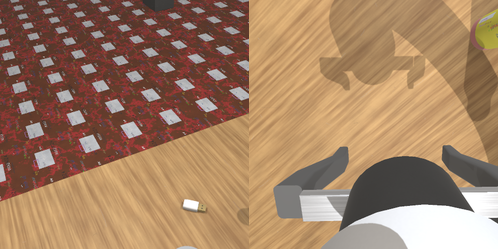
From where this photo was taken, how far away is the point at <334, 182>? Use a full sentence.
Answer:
From the viewpoint of this photo, the point at <334, 182> is 13.3 inches away.
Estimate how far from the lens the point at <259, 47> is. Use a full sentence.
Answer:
The point at <259, 47> sits 11.0 inches from the camera.
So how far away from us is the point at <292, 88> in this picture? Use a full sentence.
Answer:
The point at <292, 88> is at a depth of 11.6 inches.
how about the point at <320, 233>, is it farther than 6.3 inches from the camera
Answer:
yes
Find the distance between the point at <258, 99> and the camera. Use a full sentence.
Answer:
The estimated depth of the point at <258, 99> from the camera is 11.8 inches.
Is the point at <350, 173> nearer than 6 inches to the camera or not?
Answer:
no
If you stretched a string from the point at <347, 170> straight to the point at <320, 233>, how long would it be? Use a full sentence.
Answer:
distance from the point at <347, 170> to the point at <320, 233> is roughly 5.8 inches
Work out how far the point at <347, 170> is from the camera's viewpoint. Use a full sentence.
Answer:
The point at <347, 170> sits 13.0 inches from the camera.
